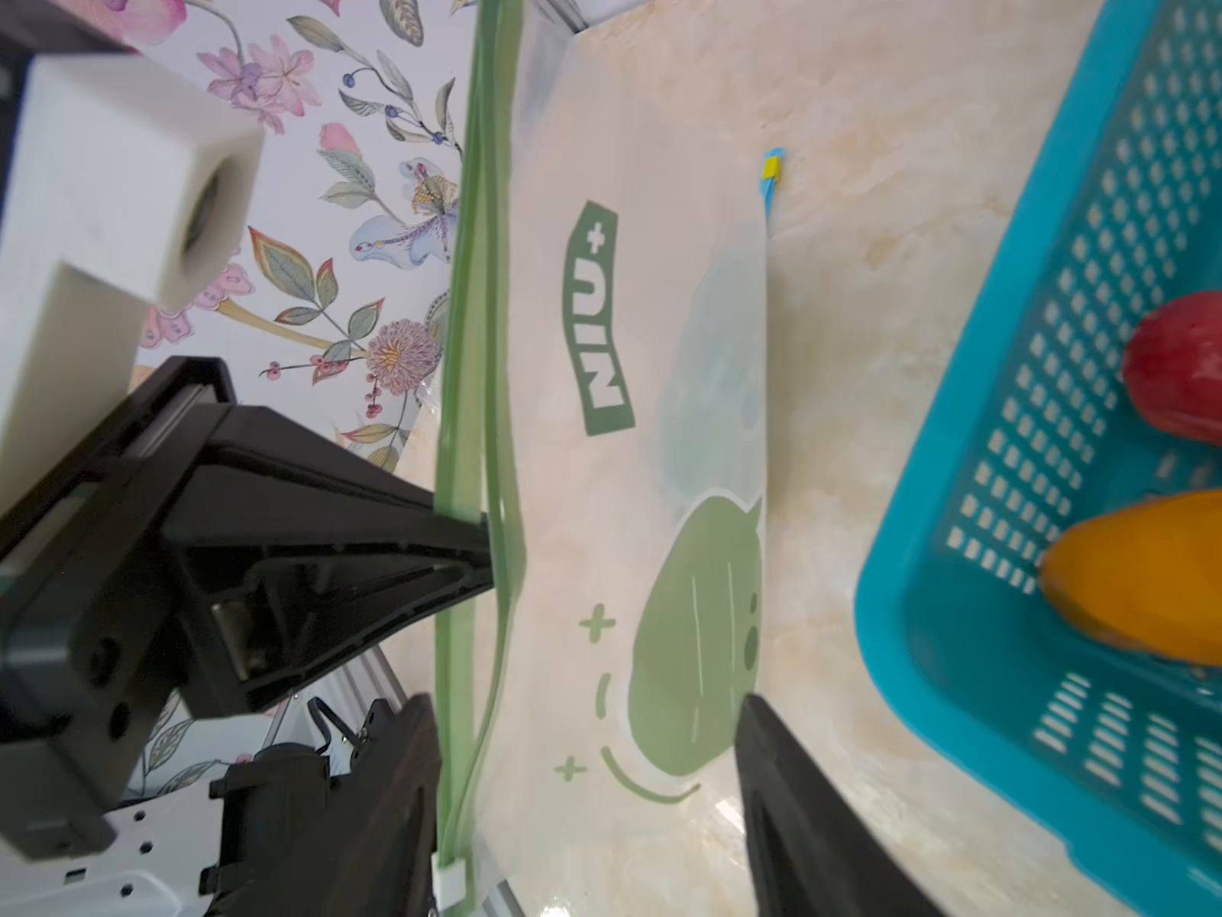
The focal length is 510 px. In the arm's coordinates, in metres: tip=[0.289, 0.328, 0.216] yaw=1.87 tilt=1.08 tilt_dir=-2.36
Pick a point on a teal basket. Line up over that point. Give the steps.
Teal basket: at (1178, 769)
Where the gripper would land: (889, 713)
Error right in the picture ≈ 0.084 m
Error up in the picture ≈ -0.010 m
Picture right, in the arm's axes = (cos(yaw), sin(yaw)) = (cos(1.87), sin(1.87)) = (-0.295, 0.956)
Picture up, in the arm's axes = (-sin(yaw), cos(yaw)) = (-0.956, -0.295)
Move = error right × picture right + error up × picture up = 0.084 × (-0.295, 0.956) + (-0.010) × (-0.956, -0.295) = (-0.015, 0.083) m
Target = tip + move = (0.289, 0.328) + (-0.015, 0.083) = (0.274, 0.411) m
Distance to move = √((-0.015)² + 0.083²) = 0.084 m
Lined up before moving (within 0.02 m)? 0.084 ≥ 0.02, so no
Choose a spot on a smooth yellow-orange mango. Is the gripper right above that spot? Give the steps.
Smooth yellow-orange mango: at (1204, 578)
Where the gripper would land: (889, 713)
Error right in the picture ≈ 0.102 m
Error up in the picture ≈ 0.035 m
Picture right, in the arm's axes = (cos(yaw), sin(yaw)) = (cos(1.87), sin(1.87)) = (-0.295, 0.956)
Picture up, in the arm's axes = (-sin(yaw), cos(yaw)) = (-0.956, -0.295)
Move = error right × picture right + error up × picture up = 0.102 × (-0.295, 0.956) + 0.035 × (-0.956, -0.295) = (-0.064, 0.087) m
Target = tip + move = (0.289, 0.328) + (-0.064, 0.087) = (0.225, 0.415) m
Distance to move = √((-0.064)² + 0.087²) = 0.108 m
Lined up (within 0.02 m)? 0.108 ≥ 0.02, so no
